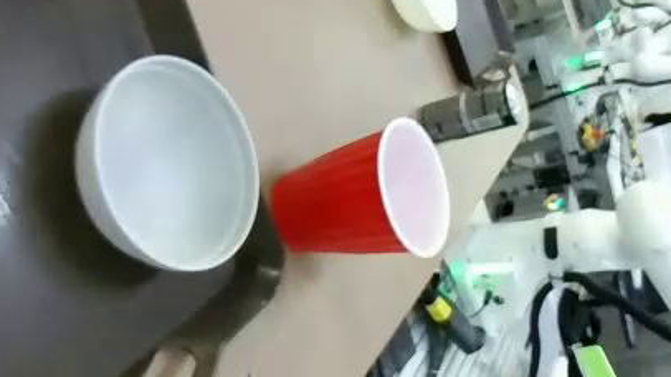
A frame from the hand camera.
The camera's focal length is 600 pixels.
how wide would u say the red cup near (369, 197) is
Answer in metres. 0.08 m.
Quick one: the white bowl near (164, 159) or the red cup near (369, 197), which is farther out from the camera? The red cup.
How far is the red cup near (369, 197) away from the white bowl near (164, 159) (metres)? 0.13 m.
I'm curious how long the red cup near (369, 197) is. Answer in metres. 0.13 m.
